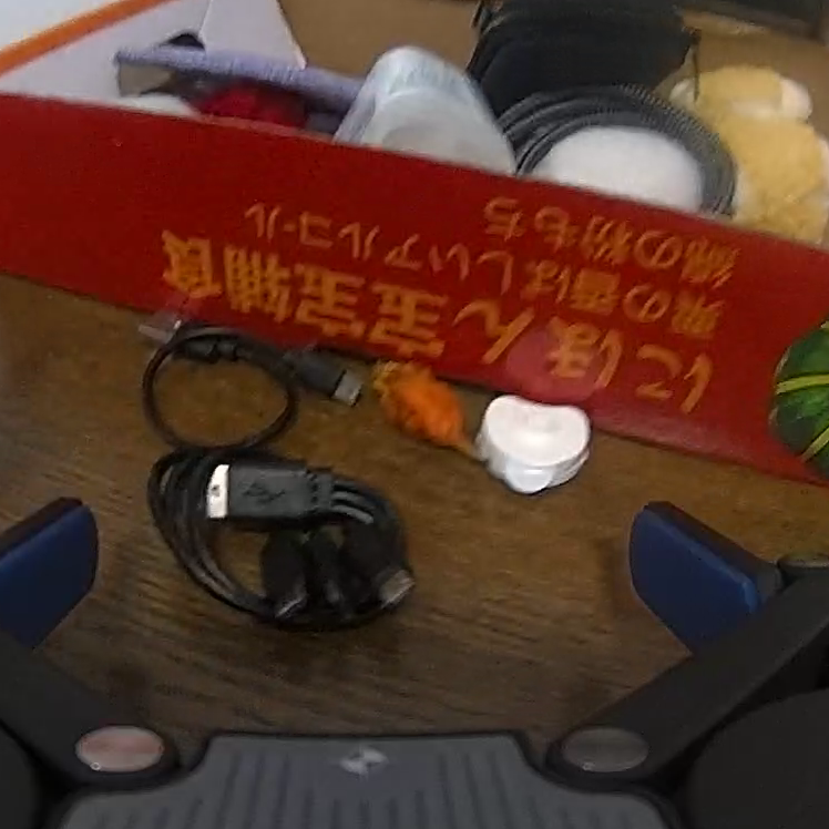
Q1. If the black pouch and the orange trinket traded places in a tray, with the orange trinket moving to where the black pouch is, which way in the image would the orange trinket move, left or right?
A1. Right.

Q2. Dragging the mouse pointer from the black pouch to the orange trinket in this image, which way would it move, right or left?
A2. Left.

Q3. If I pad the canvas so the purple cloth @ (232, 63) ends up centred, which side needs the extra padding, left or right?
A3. Left.

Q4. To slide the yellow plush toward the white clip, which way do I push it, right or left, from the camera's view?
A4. Left.

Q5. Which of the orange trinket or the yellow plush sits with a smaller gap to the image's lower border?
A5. The orange trinket.

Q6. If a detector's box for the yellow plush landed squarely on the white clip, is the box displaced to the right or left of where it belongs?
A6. Left.

